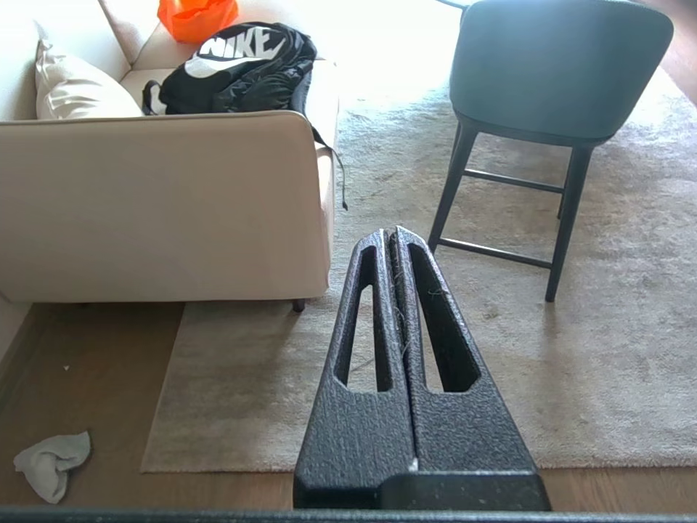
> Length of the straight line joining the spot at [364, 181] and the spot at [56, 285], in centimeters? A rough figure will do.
I get 101 centimeters.
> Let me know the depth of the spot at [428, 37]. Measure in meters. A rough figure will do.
The camera is 2.43 meters from the spot at [428, 37].
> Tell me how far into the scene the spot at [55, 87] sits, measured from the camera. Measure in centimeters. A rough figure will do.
Somewhere near 104 centimeters.
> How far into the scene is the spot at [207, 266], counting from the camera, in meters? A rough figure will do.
Around 1.11 meters.
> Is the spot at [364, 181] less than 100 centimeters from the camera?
no
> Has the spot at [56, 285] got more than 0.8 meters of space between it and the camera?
yes
